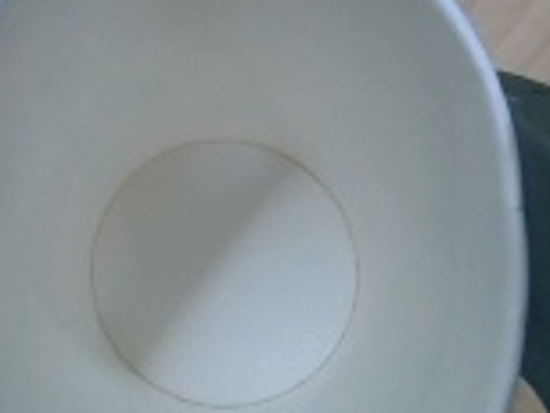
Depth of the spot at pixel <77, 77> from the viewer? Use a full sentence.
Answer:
Measured from the camera, the spot at pixel <77, 77> is 11.3 cm away.
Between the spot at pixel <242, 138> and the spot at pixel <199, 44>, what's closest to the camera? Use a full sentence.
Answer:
In the comparison between the spot at pixel <242, 138> and the spot at pixel <199, 44>, the closer to the camera is the spot at pixel <199, 44>.
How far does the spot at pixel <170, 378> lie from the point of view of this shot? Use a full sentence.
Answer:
The distance between the camera and the spot at pixel <170, 378> comes out to 14.8 cm.
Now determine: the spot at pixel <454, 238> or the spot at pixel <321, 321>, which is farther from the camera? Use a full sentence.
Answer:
Between the spot at pixel <454, 238> and the spot at pixel <321, 321>, the one lying at greater depth is the spot at pixel <321, 321>.
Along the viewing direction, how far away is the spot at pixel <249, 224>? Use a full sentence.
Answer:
Measured from the camera, the spot at pixel <249, 224> is 15.2 cm away.
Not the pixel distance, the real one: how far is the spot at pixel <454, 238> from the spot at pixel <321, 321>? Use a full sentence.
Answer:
The spot at pixel <454, 238> and the spot at pixel <321, 321> are 4.6 cm apart.
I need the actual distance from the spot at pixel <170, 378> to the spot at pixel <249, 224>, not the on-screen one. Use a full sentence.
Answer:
Measured point to point, the spot at pixel <170, 378> and the spot at pixel <249, 224> are 3.2 cm apart.
